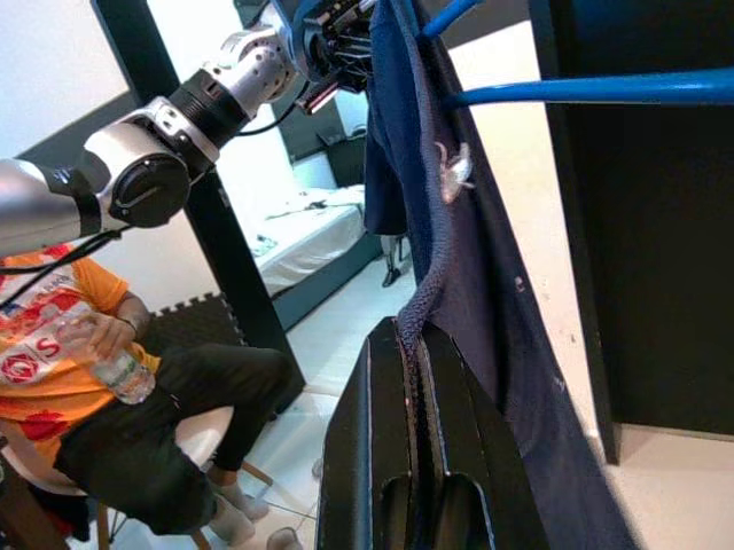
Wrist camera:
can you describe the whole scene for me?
a black gripper in the foreground pinches dark blue fabric that hangs near some blue bars, and a silver and black robot arm reaches in from the left. someone in an orange top sits on a white chair holding a plastic bottle. behind them, a bed is visible in a room with pale walls and a light floor.
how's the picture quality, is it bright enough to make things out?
it's bright enough to see things clearly, though the pale walls look washed out and the picture is a bit grainy.
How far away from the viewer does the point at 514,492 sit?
2.6 in.
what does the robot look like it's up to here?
it seems to be handling a piece of hanging dark blue fabric, with the gripper holding its edge.
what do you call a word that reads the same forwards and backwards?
it's called a palindrome, like 'level'.
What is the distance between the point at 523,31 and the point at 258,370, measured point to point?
36.8 in.
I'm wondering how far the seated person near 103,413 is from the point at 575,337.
40.1 in.
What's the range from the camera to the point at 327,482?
2.7 in.
